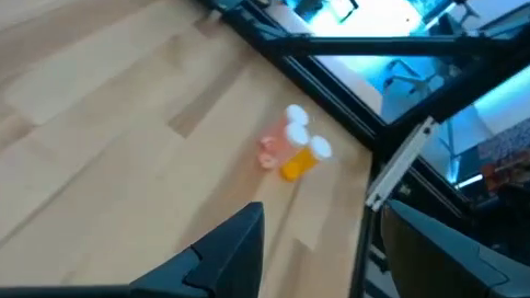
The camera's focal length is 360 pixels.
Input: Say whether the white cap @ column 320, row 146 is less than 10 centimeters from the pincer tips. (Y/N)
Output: N
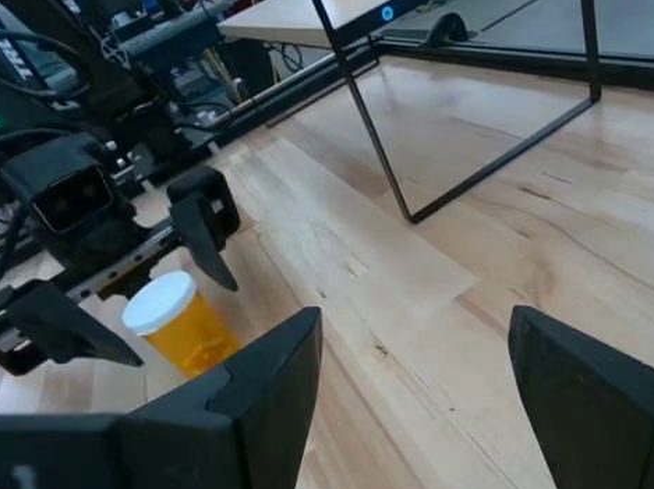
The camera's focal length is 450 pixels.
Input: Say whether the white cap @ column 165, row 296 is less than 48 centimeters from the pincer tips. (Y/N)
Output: Y
